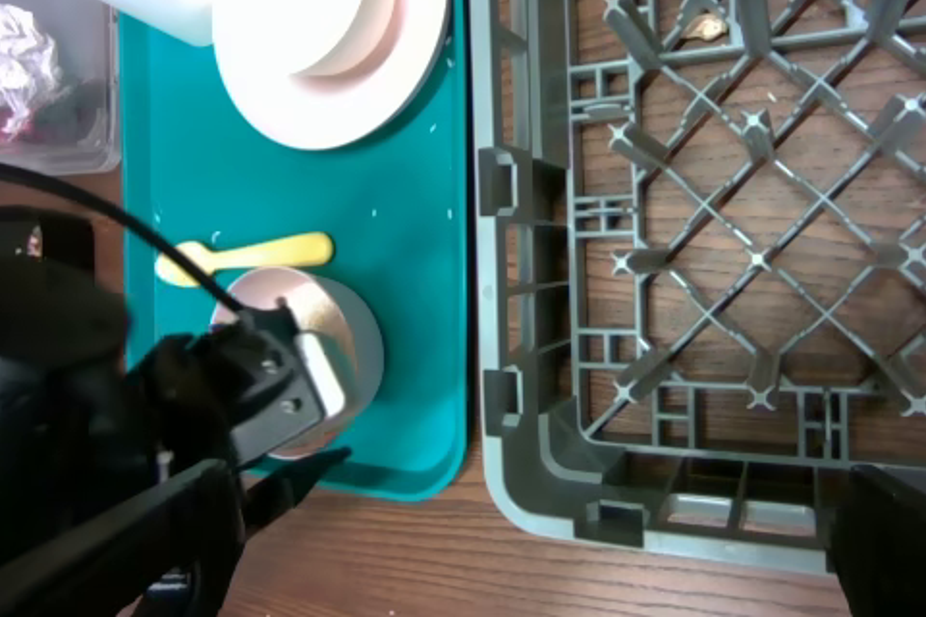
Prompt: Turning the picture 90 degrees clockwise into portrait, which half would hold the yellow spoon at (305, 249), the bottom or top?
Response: top

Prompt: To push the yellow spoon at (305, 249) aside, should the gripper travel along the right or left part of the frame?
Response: left

